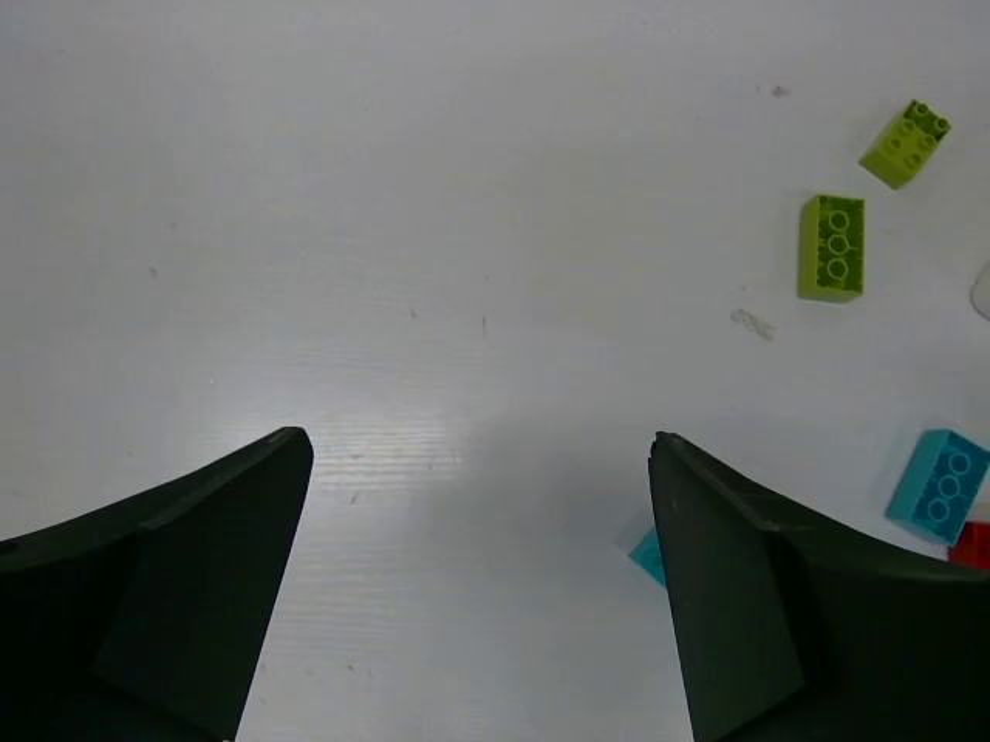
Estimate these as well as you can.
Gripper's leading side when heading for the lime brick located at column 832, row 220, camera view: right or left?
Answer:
Right
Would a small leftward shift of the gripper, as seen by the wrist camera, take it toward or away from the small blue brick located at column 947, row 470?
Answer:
Away from
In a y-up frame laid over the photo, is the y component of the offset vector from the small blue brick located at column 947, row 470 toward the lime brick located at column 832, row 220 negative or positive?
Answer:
Positive
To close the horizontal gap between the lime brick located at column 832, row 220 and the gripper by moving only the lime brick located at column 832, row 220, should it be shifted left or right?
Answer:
Left
